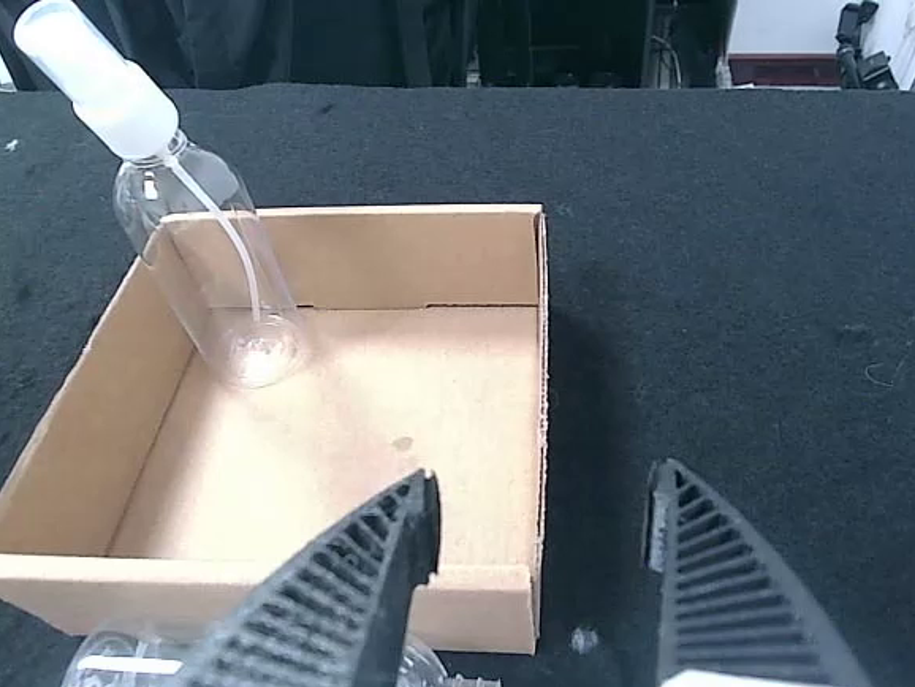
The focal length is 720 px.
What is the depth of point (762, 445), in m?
0.243
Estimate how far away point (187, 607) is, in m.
0.191
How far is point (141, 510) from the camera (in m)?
0.245
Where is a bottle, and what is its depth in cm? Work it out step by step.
Pixel: (181, 204)
Opposite edges: (117, 214), (217, 156)
Size in the image = sqrt((217 - 117)^2 + (214 - 156)^2) = 116 px
Physical size: about 3.4 cm
Distance = focal length * physical size / size in the image = 720 * 3.4 / 116 = 21.1 cm
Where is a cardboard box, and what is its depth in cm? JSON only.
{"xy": [163, 486], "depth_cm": 25.1}
